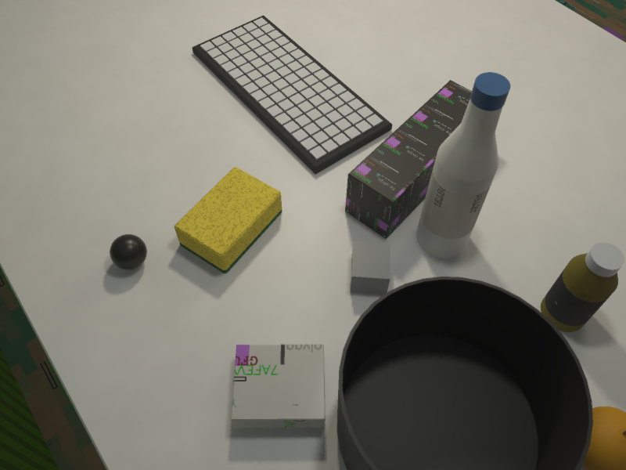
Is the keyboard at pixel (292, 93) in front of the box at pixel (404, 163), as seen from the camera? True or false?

False

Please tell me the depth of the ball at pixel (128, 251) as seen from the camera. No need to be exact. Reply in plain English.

It's roughly 623 mm from the lens.

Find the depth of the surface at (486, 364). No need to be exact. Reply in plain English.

I'd say 586 mm.

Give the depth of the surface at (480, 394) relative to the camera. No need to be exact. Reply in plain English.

Depth: 568 mm.

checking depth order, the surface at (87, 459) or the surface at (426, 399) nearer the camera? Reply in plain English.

Closer: the surface at (426, 399)

